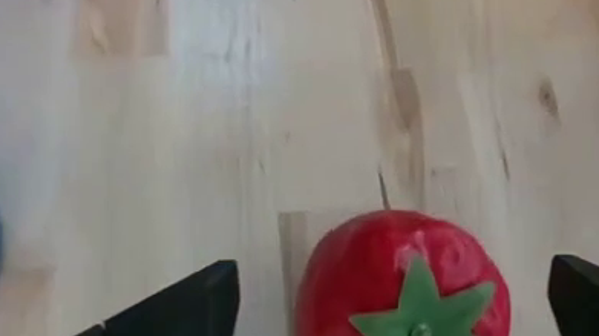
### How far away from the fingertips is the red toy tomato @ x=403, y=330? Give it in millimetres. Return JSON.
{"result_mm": 30}

